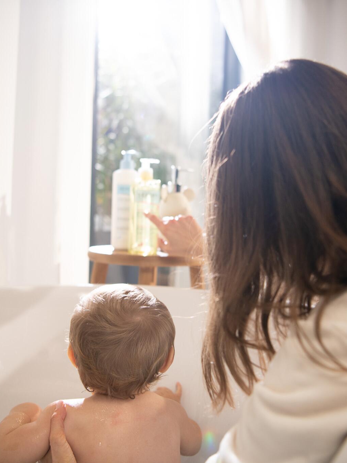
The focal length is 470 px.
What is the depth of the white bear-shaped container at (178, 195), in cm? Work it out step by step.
Endpoints: (178, 167), (164, 219)
Physical size ≈ 16.2 cm
Size in the image = √((178 − 164)² + (219 − 167)²) = 54 px
Distance = focal length × physical size / size in the image = 470 × 16.2 / 54 = 141.0 cm
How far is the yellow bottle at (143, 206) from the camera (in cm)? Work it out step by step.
Endpoints: (147, 158), (143, 255)
Physical size ≈ 28.5 cm
Size in the image = √((147 − 143)² + (255 − 158)²) = 97 px
Distance = focal length × physical size / size in the image = 470 × 28.5 / 97 = 138.1 cm
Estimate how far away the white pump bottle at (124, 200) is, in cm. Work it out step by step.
Endpoints: (127, 150), (117, 249)
Physical size ≈ 30.1 cm
Size in the image = √((127 − 117)² + (249 − 150)²) = 100 px
Distance = focal length × physical size / size in the image = 470 × 30.1 / 100 = 141.5 cm
